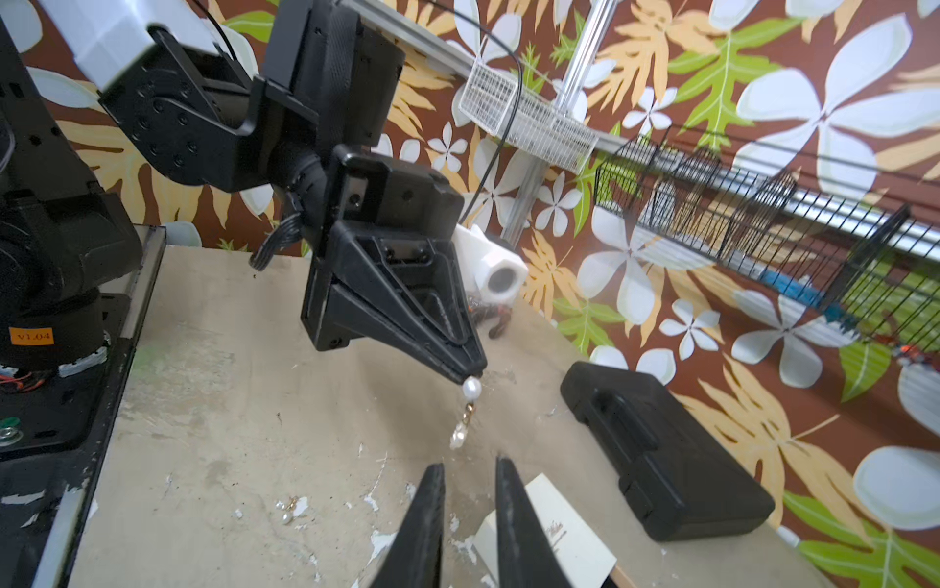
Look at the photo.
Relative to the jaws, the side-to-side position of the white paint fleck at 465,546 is 4 millimetres to the left.
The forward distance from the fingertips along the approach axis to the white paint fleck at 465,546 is 108 millimetres.
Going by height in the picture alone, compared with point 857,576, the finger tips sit higher.
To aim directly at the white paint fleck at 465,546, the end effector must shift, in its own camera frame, down.
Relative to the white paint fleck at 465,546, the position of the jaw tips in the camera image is higher.
